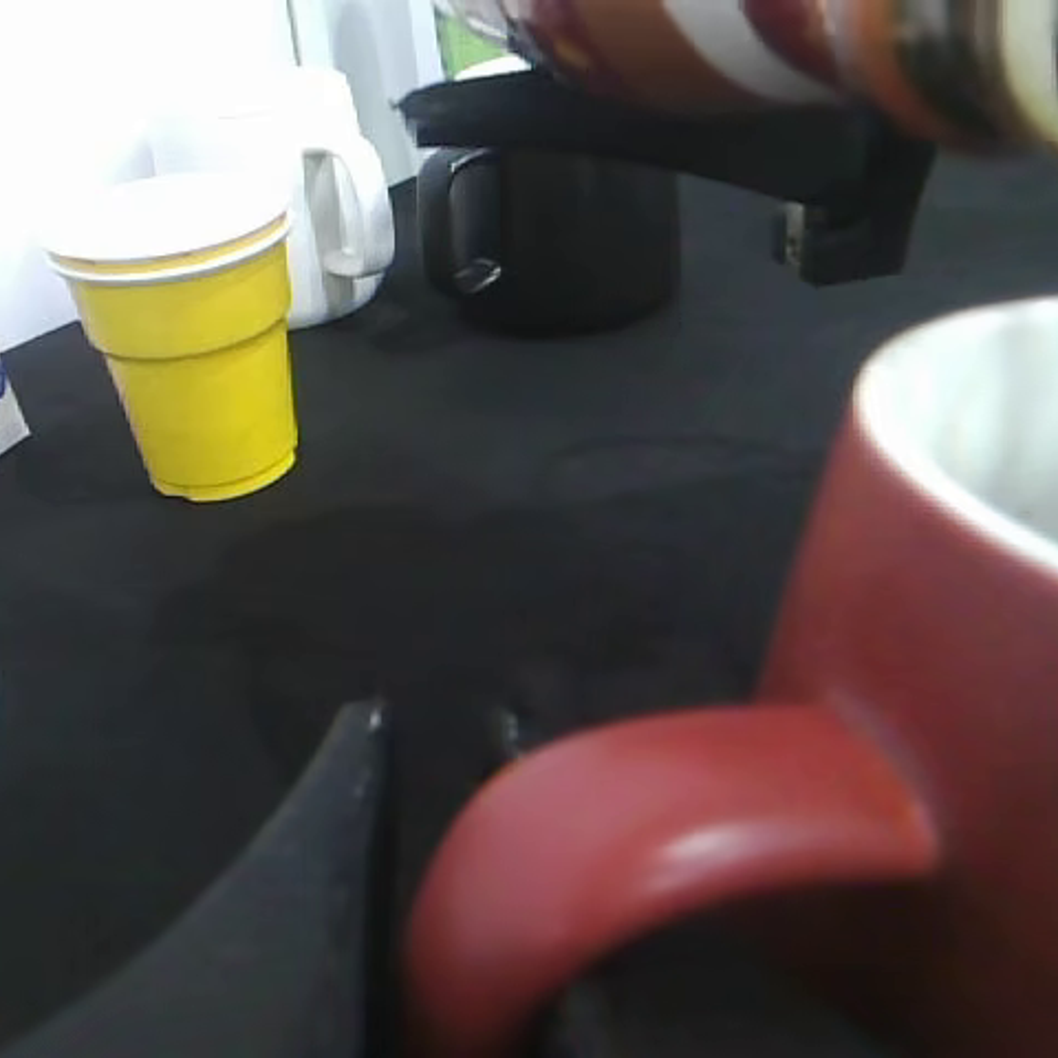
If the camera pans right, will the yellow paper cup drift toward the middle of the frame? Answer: no
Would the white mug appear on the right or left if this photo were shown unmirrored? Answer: left
